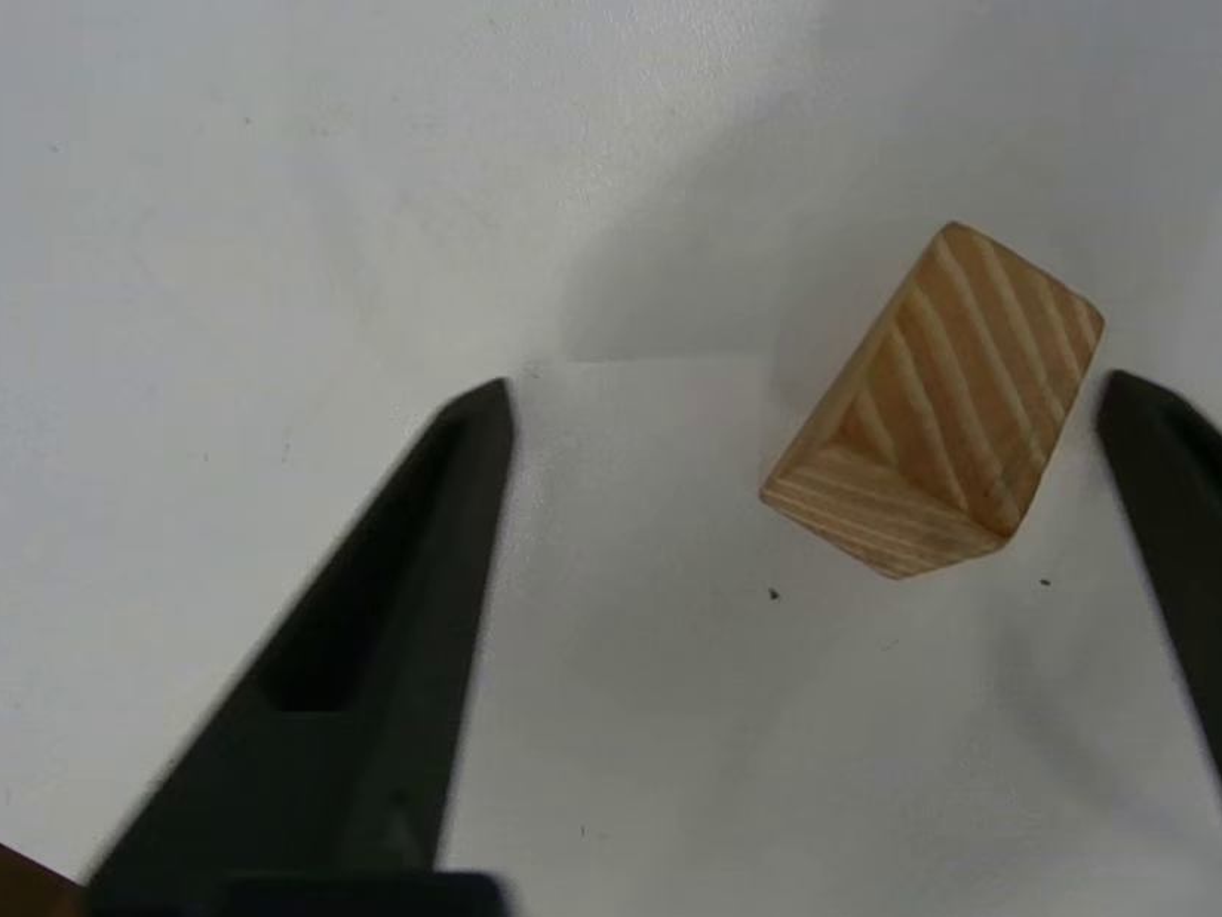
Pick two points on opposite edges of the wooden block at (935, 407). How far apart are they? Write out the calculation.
Physical size ≈ 2.7 cm
Edge pixels: (853, 354), (1043, 476)
Size in the image = sqrt((1043 - 853)^2 + (476 - 354)^2) = 226 px
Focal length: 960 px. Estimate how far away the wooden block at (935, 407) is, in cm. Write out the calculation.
Depth = focal length * physical size / size in the image = 960 * 2.7 / 226 = 11.5 cm
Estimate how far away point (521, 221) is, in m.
0.129
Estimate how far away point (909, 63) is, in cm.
11.5
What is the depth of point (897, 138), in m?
0.118
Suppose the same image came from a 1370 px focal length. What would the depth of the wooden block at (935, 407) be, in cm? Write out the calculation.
Depth = focal length * physical size / size in the image = 1370 * 2.7 / 226 = 16.4 cm
